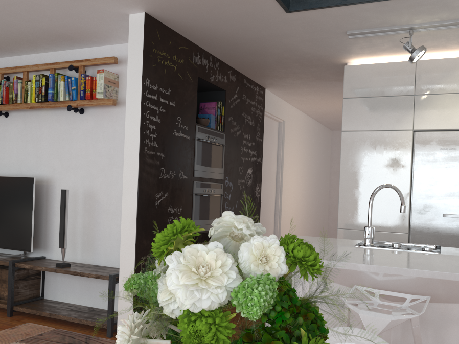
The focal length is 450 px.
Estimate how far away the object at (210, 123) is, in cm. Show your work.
Edges: (197, 123), (215, 123)
Actual span ≈ 17.5 cm
Span in pixels = 215 - 197 = 18 px
Depth = focal length × actual span / span in pixels = 450 × 17.5 / 18 = 437.5 cm
